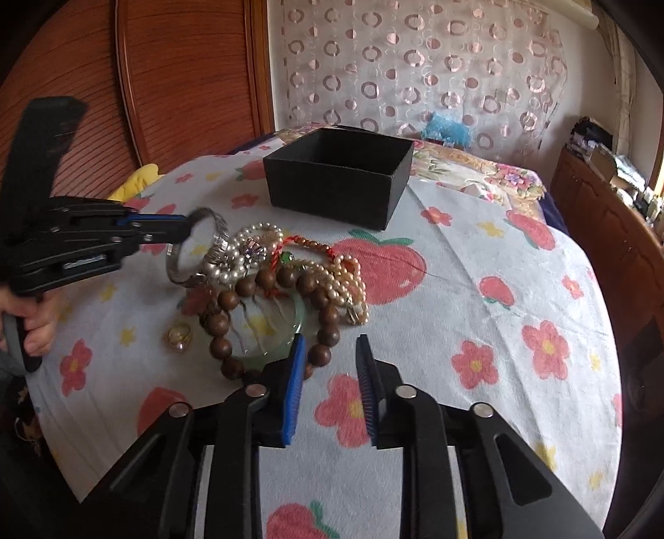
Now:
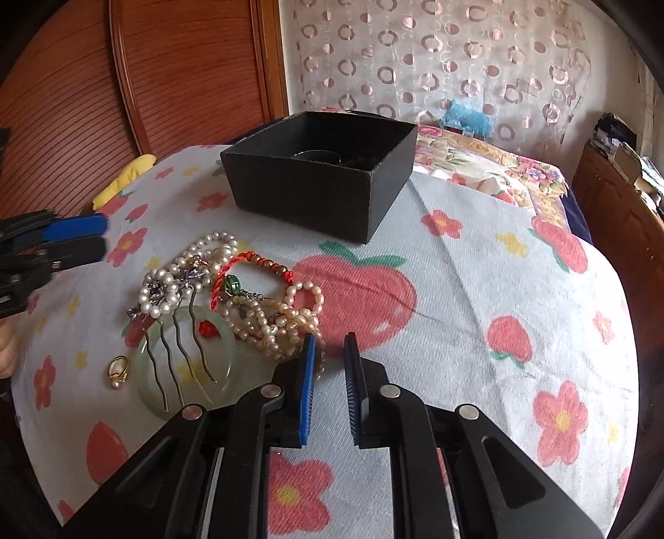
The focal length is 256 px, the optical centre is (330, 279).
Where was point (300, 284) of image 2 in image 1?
[342, 257]
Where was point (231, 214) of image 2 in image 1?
[266, 210]
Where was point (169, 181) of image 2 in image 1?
[193, 185]
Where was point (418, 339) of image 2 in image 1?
[431, 289]
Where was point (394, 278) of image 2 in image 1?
[407, 252]
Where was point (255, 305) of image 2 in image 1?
[313, 269]
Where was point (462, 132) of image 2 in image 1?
[442, 143]
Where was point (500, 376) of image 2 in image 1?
[493, 313]
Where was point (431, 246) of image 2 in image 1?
[430, 230]
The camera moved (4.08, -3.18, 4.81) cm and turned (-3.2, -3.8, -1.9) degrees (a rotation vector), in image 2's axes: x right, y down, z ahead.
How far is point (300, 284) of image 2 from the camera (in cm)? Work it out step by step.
Same point in image 1: (342, 257)
Lens distortion: small
Without the rotation = (342, 257) rotated by (3.2, 3.8, 1.9) degrees = (360, 243)
Shift in x = 360 - 300 = 60 px
Pixels from centre = 360 - 330 = 30 px
Depth = (focal length · move right - pixels from centre · move ahead) / shift = (256 · 4.08 - 30 · 4.81) / 60 = (1044.48 - 144.3) / 60 = 900.18 / 60 = 15.0 cm
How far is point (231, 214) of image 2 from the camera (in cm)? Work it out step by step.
Same point in image 1: (266, 210)
Lens distortion: too large to triangulate
Estimated depth ≈ 21.2 cm
